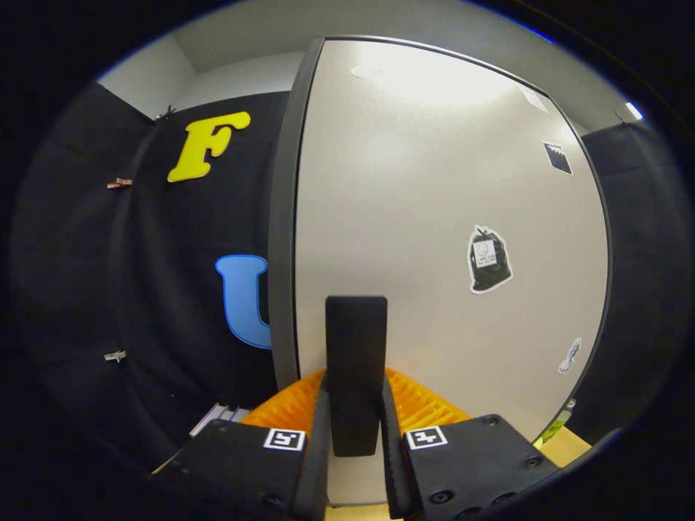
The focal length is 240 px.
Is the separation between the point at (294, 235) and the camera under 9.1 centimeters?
no
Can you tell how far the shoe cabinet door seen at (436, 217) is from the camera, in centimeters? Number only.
16.5
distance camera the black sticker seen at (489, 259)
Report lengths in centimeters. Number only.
16.5
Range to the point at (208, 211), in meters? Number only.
0.594
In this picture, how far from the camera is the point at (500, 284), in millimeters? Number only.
166
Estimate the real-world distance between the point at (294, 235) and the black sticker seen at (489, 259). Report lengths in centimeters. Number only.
15.0
